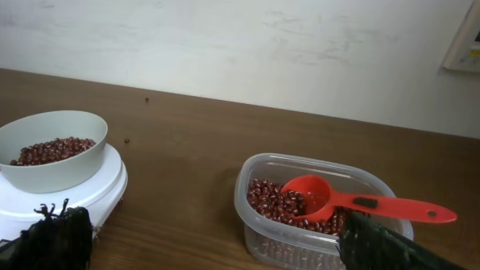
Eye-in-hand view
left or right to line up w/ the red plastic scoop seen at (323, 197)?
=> right
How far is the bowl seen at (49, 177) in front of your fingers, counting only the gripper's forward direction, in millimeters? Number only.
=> 141
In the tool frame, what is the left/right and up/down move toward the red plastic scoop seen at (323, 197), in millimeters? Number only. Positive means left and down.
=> -112, 117
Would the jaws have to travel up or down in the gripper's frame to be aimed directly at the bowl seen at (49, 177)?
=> down
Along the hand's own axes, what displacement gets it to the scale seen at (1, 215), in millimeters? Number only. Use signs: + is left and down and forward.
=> 218, 115, 125
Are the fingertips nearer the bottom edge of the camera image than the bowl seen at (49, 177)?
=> yes
